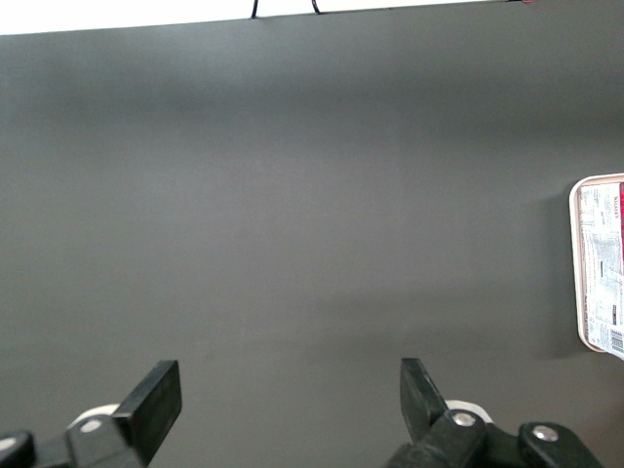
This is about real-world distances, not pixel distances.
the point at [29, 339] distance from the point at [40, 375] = 0.059 metres.
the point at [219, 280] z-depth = 0.577 metres.
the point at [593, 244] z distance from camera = 0.527 metres.
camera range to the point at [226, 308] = 0.580 metres.
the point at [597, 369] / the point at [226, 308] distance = 0.574 metres.
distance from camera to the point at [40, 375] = 0.589 metres.
